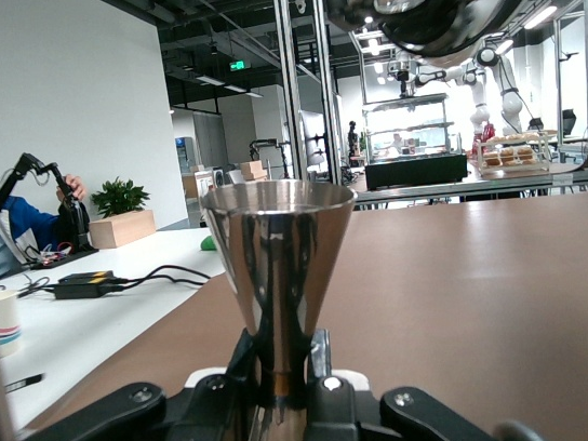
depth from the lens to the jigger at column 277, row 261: 11.2cm
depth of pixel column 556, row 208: 108.3cm
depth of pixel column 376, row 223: 120.4cm
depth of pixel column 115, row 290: 87.4cm
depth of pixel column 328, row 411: 10.6cm
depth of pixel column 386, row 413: 10.9cm
